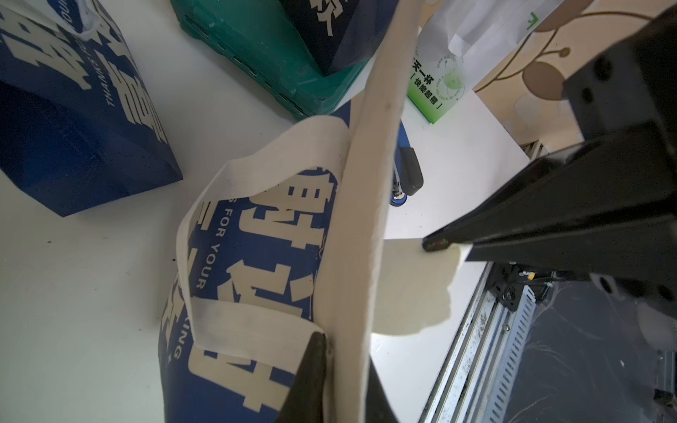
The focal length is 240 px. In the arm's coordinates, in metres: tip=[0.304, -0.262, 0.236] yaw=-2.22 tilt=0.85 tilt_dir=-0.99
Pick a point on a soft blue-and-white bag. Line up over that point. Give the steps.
Soft blue-and-white bag: pixel (256, 227)
Spot straight below the gripper: (274, 310)
Gap right in the picture: about -0.034 m
Gap up in the picture: about 0.061 m
Picture right, in the arm's axes = (cos(yaw), sin(yaw)) = (cos(-2.22), sin(-2.22)) = (-0.605, -0.797)
Picture up, in the arm's axes = (-sin(yaw), cos(yaw)) = (0.797, -0.605)
Move = gap right * picture right + gap up * picture up = -0.034 * (-0.605, -0.797) + 0.061 * (0.797, -0.605) = (0.069, -0.010) m
Goal = tip + move = (0.304, -0.262) + (0.069, -0.010) = (0.373, -0.272) m
Length of the move = sqrt(0.069^2 + (-0.010)^2) = 0.070 m
Lined up before the move (within 0.02 m)? 0.070 >= 0.02, so no
